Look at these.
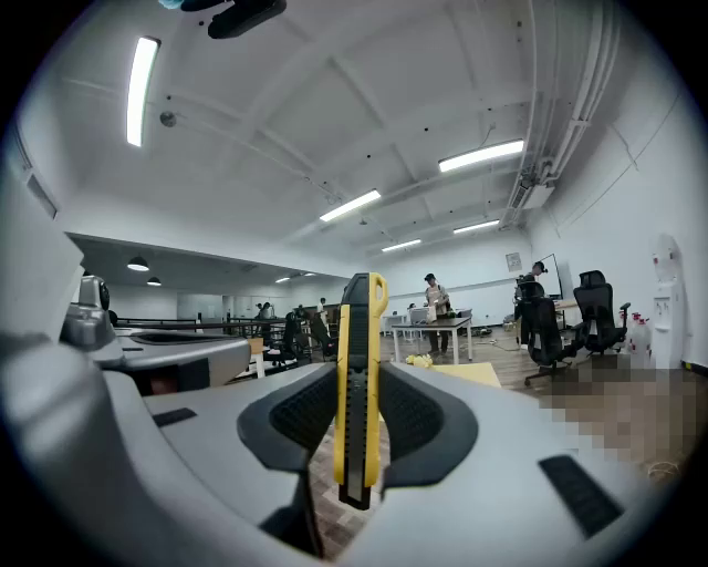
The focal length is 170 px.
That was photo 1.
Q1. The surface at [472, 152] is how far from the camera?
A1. approx. 1.44 m

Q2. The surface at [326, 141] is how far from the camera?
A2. approx. 2.07 m

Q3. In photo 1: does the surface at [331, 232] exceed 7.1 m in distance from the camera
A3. no

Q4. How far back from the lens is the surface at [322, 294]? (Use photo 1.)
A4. approx. 6.16 m

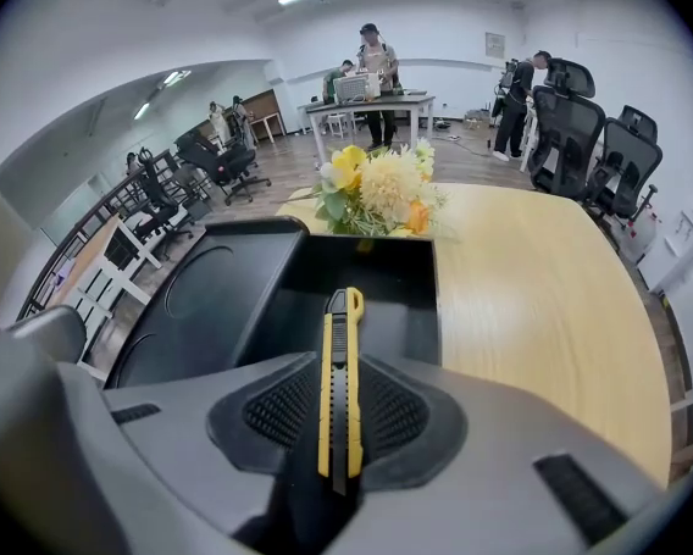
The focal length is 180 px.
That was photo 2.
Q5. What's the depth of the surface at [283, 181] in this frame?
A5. approx. 2.04 m

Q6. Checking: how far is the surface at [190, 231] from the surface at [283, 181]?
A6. approx. 1.23 m

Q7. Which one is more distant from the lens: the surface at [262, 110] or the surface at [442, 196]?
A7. the surface at [262, 110]

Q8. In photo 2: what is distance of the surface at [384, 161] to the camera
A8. approx. 0.14 m

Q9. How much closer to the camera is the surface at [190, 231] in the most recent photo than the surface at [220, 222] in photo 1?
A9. 0.69 m

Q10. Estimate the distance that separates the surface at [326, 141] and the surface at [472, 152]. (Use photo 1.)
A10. approx. 2.01 m

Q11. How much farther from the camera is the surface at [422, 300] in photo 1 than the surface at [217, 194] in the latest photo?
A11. 3.11 m

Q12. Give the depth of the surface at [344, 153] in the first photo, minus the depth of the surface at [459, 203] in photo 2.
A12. 2.08 m

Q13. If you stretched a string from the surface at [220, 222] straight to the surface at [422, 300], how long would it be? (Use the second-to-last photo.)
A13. approx. 5.62 m

